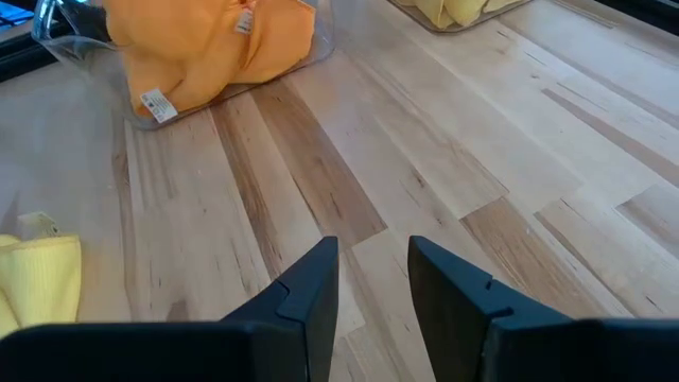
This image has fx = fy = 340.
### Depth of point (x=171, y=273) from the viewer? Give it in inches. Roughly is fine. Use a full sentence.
The range from the camera to point (x=171, y=273) is 10 in.

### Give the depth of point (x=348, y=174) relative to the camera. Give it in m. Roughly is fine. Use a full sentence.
The range from the camera to point (x=348, y=174) is 0.28 m.

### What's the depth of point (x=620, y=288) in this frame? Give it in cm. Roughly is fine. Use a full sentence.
Along the camera's viewing axis, point (x=620, y=288) is 20 cm out.

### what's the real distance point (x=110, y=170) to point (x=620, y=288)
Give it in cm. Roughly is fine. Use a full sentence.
Going straight from point (x=110, y=170) to point (x=620, y=288) covers 41 cm.

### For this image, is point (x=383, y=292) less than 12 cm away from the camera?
no

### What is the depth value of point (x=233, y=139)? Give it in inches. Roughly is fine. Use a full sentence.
The distance between the lens and point (x=233, y=139) is 13 in.

